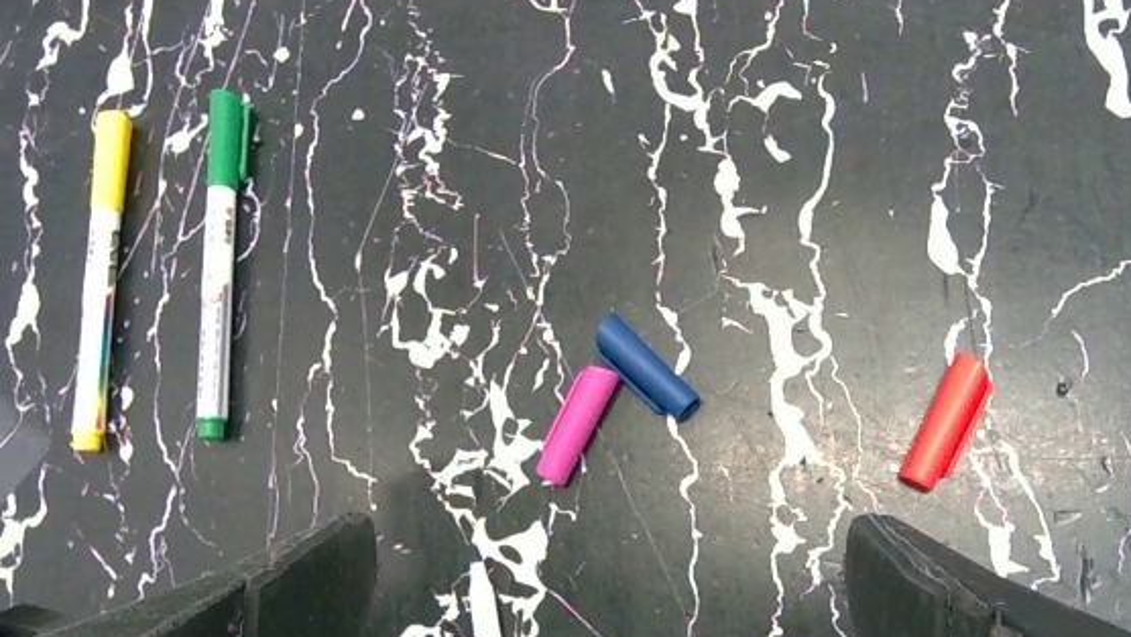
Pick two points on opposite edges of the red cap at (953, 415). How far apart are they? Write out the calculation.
Physical span ≈ 4.2 cm
Opposite edges: (921, 486), (979, 360)
Apparent span = √((979 − 921)² + (486 − 360)²) = 139 px
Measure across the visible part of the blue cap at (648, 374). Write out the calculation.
Physical span ≈ 4.2 cm
Opposite edges: (601, 327), (690, 416)
Apparent span = √((690 − 601)² + (416 − 327)²) = 126 px
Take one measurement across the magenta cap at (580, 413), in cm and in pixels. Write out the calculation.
Physical span ≈ 4.2 cm
Opposite edges: (545, 481), (604, 369)
Apparent span = √((604 − 545)² + (481 − 369)²) = 127 px
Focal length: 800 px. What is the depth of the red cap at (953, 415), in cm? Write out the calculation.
Depth = focal length × physical span ÷ apparent span = 800 × 4.2 ÷ 139 = 24.2 cm
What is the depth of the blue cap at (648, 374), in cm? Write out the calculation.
Depth = focal length × physical span ÷ apparent span = 800 × 4.2 ÷ 126 = 26.7 cm
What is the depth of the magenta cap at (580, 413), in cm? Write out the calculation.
Depth = focal length × physical span ÷ apparent span = 800 × 4.2 ÷ 127 = 26.5 cm
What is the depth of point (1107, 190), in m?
0.249
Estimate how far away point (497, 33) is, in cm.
30.5
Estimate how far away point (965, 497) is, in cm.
24.6
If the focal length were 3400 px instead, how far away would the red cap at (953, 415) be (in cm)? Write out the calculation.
Depth = focal length × physical span ÷ apparent span = 3400 × 4.2 ÷ 139 = 102.7 cm
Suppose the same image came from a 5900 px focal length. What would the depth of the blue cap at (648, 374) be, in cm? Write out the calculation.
Depth = focal length × physical span ÷ apparent span = 5900 × 4.2 ÷ 126 = 196.7 cm
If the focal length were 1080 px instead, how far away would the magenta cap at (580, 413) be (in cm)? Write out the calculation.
Depth = focal length × physical span ÷ apparent span = 1080 × 4.2 ÷ 127 = 35.7 cm
